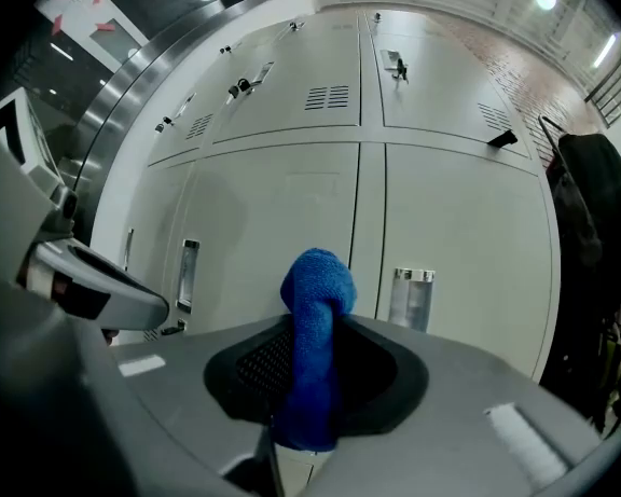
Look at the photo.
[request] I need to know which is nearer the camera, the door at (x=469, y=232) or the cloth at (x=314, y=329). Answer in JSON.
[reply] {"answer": "cloth"}
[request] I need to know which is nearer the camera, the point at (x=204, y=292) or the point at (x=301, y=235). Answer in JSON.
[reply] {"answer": "point at (x=301, y=235)"}
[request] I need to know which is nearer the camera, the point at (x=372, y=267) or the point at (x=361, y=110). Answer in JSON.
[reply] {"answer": "point at (x=372, y=267)"}
